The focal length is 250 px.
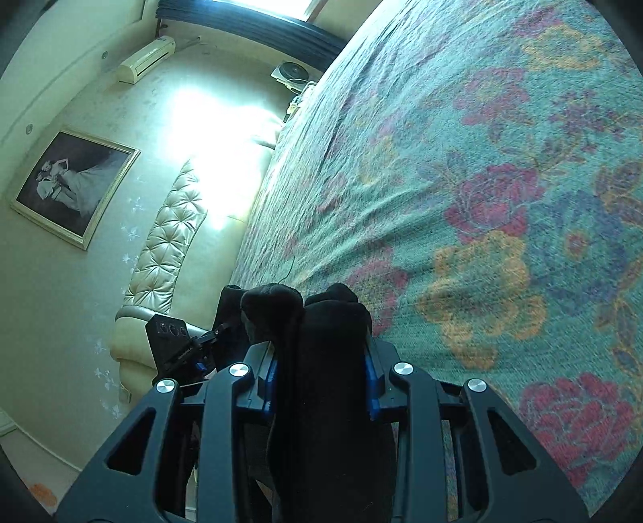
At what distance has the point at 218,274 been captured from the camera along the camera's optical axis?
46.37 inches

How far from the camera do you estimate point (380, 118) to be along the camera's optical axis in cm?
30.9

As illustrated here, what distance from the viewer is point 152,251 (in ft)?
3.709

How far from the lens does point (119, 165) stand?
1.281m

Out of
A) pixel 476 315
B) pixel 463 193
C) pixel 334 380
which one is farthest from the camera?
pixel 463 193

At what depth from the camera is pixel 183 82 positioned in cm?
168.0

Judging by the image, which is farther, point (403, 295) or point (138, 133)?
point (138, 133)

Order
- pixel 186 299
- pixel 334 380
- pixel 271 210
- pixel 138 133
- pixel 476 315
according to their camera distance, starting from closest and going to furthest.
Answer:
pixel 334 380 < pixel 476 315 < pixel 271 210 < pixel 186 299 < pixel 138 133

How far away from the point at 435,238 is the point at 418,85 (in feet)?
0.743

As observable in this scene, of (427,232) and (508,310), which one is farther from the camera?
(427,232)

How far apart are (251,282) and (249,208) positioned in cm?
70.2

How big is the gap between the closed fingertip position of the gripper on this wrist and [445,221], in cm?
11.0

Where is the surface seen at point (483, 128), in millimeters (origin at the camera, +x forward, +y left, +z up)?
(136, -122, 101)

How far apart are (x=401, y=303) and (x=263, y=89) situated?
262.0 centimetres

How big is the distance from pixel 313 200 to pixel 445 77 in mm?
311

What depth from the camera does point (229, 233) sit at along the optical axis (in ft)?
4.129

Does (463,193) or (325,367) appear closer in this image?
(325,367)

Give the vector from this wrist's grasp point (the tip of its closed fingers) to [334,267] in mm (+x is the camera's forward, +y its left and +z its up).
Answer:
(155, -13, 30)

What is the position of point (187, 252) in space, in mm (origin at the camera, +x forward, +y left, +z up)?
(1173, 718, 53)

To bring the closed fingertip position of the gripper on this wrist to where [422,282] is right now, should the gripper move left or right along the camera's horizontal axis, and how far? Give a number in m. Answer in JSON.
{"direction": "right", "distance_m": 0.068}

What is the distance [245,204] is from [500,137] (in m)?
1.355

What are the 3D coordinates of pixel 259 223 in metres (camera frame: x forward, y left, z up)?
(1.015, 0.266, 0.165)

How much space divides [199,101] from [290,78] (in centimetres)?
92.7

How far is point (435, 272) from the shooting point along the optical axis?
15.3 centimetres

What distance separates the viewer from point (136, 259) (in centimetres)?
125.5

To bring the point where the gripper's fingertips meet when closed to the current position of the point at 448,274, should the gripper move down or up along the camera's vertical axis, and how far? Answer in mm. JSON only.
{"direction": "up", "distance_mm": 28}

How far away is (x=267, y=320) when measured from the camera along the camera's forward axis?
99 mm
